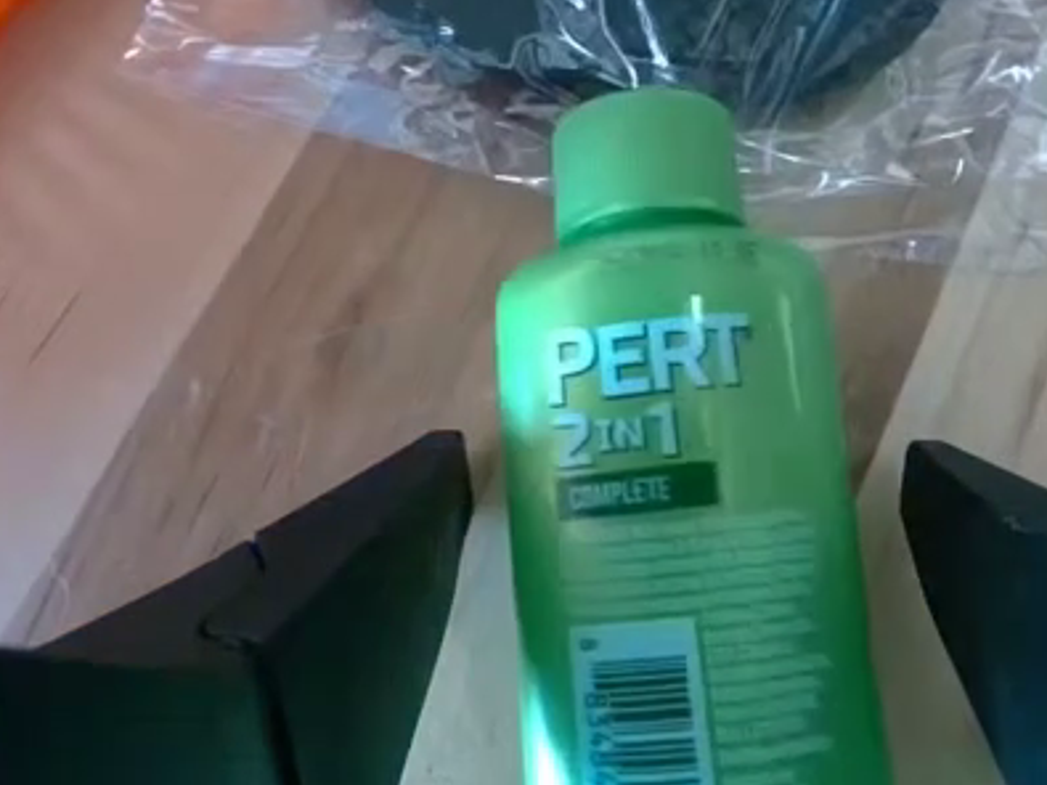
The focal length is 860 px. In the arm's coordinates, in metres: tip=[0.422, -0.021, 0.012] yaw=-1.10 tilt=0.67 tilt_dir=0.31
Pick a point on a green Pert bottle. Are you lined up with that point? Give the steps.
Green Pert bottle: pixel (666, 518)
Where the gripper would land if lowered vertically: (686, 490)
Offset right in the image ~ -0.007 m
Offset up in the image ~ -0.007 m
Image right, in the arm's axes = (cos(yaw), sin(yaw)) = (cos(-1.10), sin(-1.10)) = (0.454, -0.891)
Image up, in the arm's axes = (-sin(yaw), cos(yaw)) = (0.891, 0.454)
Move = offset right * image right + offset up * image up = -0.007 * (0.454, -0.891) + (-0.007) * (0.891, 0.454) = (-0.009, 0.003) m
Target = tip + move = (0.422, -0.021) + (-0.009, 0.003) = (0.413, -0.018) m
Length of the move = sqrt((-0.009)**2 + 0.003**2) = 0.009 m
Lined up (within 0.02 m)? 0.009 < 0.02, so yes
